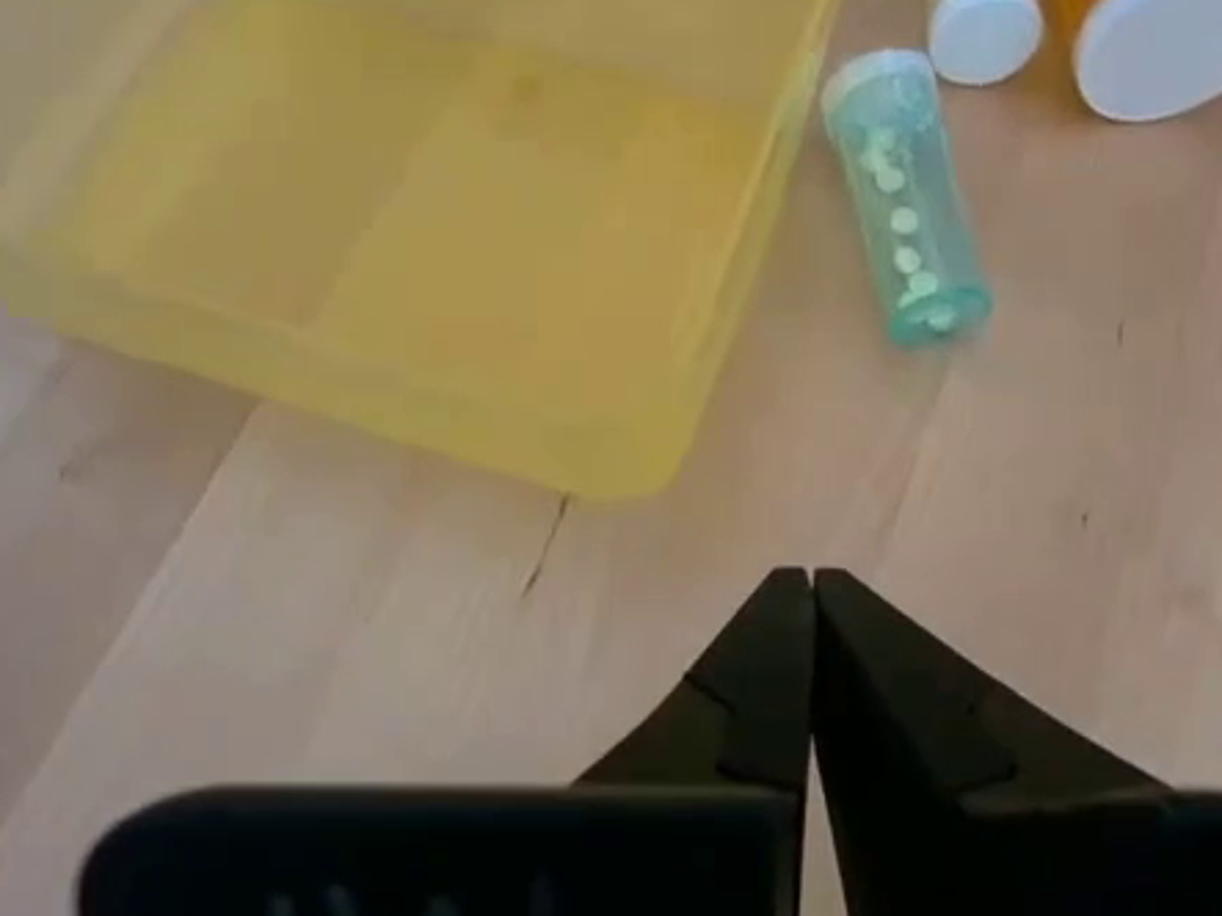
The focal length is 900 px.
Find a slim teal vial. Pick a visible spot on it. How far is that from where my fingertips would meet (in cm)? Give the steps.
Where the fingertips would meet: pixel (805, 625), depth ≈ 11.0 cm
Slim teal vial: pixel (884, 97), depth ≈ 21.0 cm
Ahead = object depth - fingertip depth = 21.0 - 11.0 = 10.0 cm
Right of the fingertips ≈ 2.8 cm
Down from the fingertips ≈ -10.6 cm
Straight-line distance = √(ahead² + right² + down²) = √(10.0² + 2.8² + (-10.6)²) = 14.8 cm
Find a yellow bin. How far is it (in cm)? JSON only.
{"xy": [373, 186], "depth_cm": 22.3}
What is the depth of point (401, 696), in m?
0.180
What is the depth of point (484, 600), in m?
0.188
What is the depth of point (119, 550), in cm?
19.1
